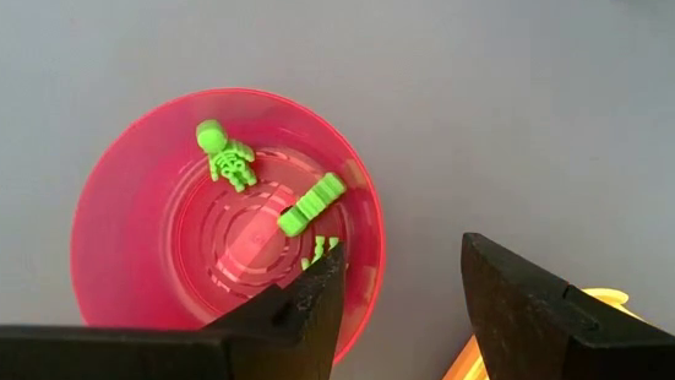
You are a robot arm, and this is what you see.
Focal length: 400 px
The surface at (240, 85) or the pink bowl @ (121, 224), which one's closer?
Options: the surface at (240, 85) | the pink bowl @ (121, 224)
the pink bowl @ (121, 224)
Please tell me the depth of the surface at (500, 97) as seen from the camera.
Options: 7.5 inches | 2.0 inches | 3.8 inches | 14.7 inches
7.5 inches
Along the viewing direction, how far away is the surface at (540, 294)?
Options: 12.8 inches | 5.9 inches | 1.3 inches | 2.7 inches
2.7 inches
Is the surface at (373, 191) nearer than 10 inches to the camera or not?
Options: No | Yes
Yes
